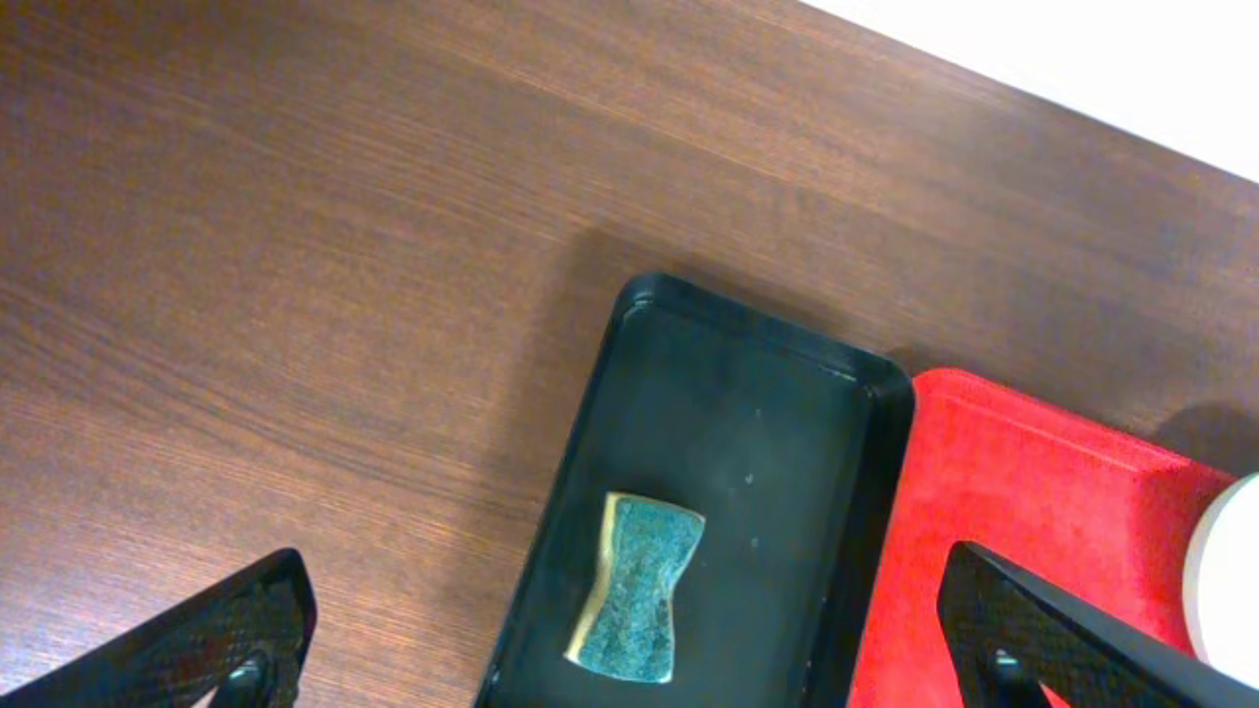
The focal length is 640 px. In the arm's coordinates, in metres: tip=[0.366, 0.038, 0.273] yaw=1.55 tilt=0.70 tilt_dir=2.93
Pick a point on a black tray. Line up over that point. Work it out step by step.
Black tray: at (748, 433)
Spot straight below the gripper: (550, 524)
Offset right in the image ≈ 0.121 m
Offset up in the image ≈ 0.057 m
Image right, in the arm's axes = (cos(yaw), sin(yaw)) = (cos(1.55), sin(1.55)) = (0.021, 1.000)
Image up, in the arm's axes = (-sin(yaw), cos(yaw)) = (-1.000, 0.021)
Move = offset right × image right + offset up × image up = 0.121 × (0.021, 1.000) + 0.057 × (-1.000, 0.021) = (-0.054, 0.122) m
New position = tip + move = (0.366, 0.038) + (-0.054, 0.122) = (0.312, 0.160) m
Distance to move = √((-0.054)² + 0.122²) = 0.133 m
Lined up already (within 0.02 m)? 0.133 ≥ 0.02, so no
